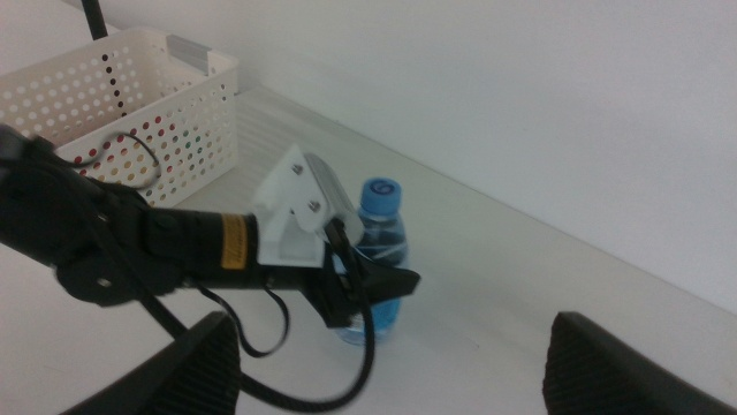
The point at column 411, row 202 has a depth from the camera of 65.2 centimetres.
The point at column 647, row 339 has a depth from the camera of 50.5 centimetres.
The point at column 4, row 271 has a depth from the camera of 54.2 centimetres.
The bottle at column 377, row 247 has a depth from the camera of 38.9 centimetres.
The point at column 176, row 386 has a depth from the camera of 8.4 centimetres.
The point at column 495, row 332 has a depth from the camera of 50.5 centimetres.
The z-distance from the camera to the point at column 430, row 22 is 59.4 centimetres.
